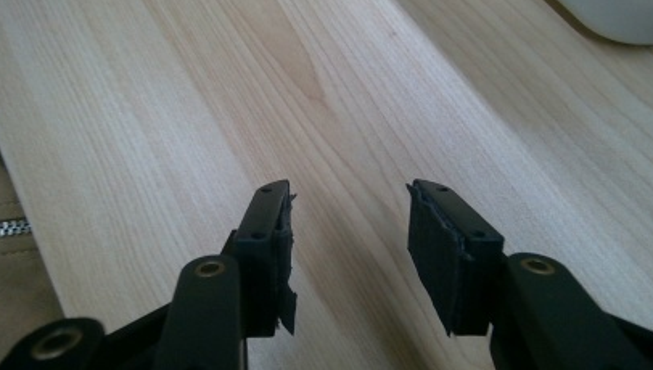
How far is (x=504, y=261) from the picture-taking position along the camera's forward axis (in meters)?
0.068

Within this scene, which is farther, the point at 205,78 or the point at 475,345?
the point at 205,78

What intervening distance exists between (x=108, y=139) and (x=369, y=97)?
0.105 m

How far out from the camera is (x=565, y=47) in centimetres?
12.9

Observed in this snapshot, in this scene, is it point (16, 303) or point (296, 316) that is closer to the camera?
point (296, 316)

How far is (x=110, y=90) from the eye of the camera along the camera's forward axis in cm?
14.2

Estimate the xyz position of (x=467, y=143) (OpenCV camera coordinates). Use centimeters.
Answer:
(5.0, -1.4, 12.4)

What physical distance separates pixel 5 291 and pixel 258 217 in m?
0.141

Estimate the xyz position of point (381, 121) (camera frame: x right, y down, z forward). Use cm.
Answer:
(2.0, -2.3, 12.8)

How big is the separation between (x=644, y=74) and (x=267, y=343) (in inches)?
6.30

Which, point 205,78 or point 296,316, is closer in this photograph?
point 296,316

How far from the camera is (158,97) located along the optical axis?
140 mm

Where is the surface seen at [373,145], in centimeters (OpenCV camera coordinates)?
(1.7, -1.4, 12.7)

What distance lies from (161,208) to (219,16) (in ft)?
0.272

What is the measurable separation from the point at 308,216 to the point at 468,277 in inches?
2.53

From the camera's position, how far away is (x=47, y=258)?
129 mm

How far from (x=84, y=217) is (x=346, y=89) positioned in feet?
0.366

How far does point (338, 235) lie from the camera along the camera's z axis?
0.120 m

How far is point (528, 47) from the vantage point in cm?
13.0

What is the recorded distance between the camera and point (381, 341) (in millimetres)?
112

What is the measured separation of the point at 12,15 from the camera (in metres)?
0.157
